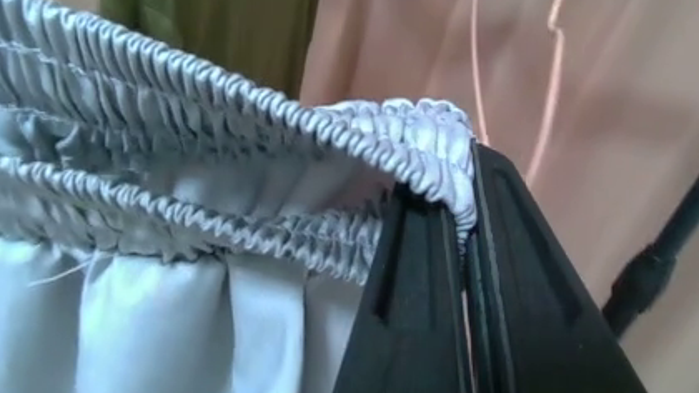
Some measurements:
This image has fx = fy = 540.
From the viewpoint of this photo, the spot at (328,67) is 68 centimetres away.
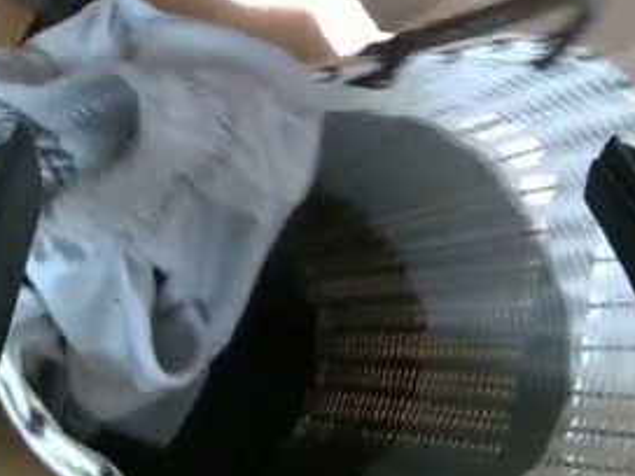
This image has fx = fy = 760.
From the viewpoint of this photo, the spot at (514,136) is 58 centimetres away.
